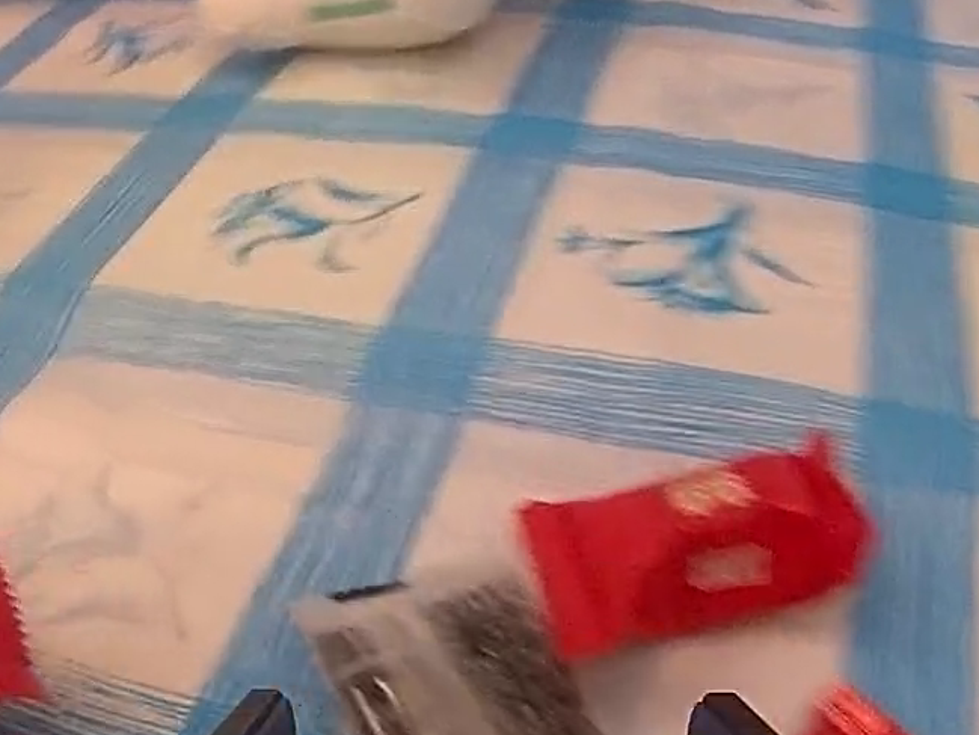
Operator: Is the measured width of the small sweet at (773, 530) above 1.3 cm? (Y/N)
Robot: Y
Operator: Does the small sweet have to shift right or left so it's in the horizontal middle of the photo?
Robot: left
